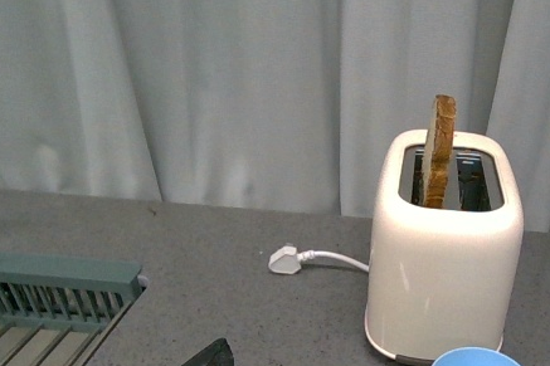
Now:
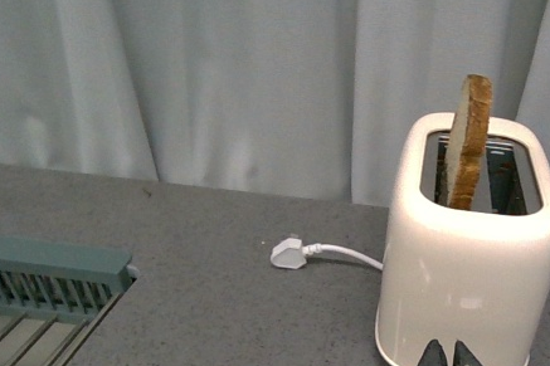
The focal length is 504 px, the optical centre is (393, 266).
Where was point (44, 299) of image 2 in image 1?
[60, 311]
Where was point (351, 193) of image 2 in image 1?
[340, 206]
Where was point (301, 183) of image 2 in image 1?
[294, 198]
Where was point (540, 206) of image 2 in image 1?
[502, 203]
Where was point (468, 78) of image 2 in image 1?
[436, 98]
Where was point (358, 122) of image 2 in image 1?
[344, 141]
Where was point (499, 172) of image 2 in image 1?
[470, 181]
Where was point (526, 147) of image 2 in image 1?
[492, 157]
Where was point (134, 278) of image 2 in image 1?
[144, 287]
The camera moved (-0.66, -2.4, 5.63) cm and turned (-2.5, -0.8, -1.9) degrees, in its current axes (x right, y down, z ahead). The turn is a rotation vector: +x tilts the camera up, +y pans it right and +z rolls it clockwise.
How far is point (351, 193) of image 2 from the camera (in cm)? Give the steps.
In image 1: (340, 206)
Lens distortion: small
Corrected for the turn = (340, 206) rotated by (2.5, 0.8, 1.9) degrees = (349, 182)
Parallax in y = 182 - 193 = -11 px
Pixels from centre = 182 - 266 = -84 px
Depth = (focal length * move down - pixels from centre * move ahead) / parallax = (504 * (-2.4) - (-84) * 5.63) / (-11) = (-1209.6 - (-472.92)) / (-11) = -736.68 / (-11) = 67.0 cm
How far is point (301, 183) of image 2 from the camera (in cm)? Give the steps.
In image 1: (294, 198)
Lens distortion: small
Corrected for the turn = (294, 198) rotated by (2.5, 0.8, 1.9) degrees = (303, 173)
Parallax in y = 173 - 183 = -10 px
Pixels from centre = 173 - 266 = -93 px
Depth = (focal length * move down - pixels from centre * move ahead) / parallax = (504 * (-2.4) - (-93) * 5.63) / (-10) = (-1209.6 - (-523.59)) / (-10) = -686.01 / (-10) = 68.6 cm
